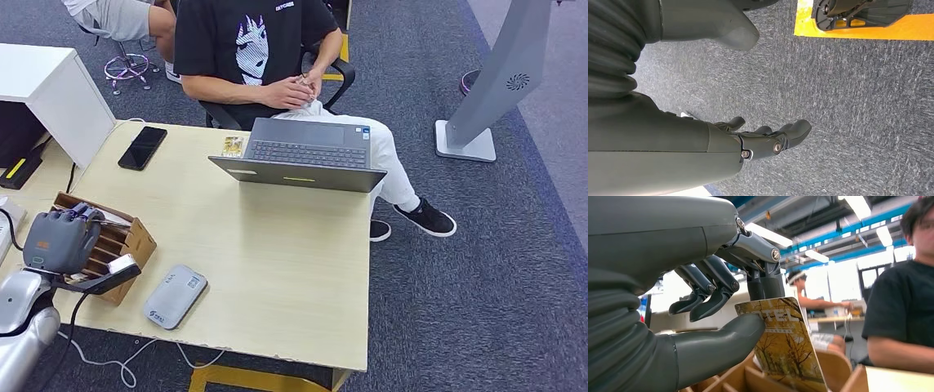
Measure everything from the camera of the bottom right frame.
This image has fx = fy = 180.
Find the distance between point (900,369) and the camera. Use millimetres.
493 millimetres.
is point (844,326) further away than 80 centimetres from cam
Yes.
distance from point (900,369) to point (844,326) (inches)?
56.3 inches.
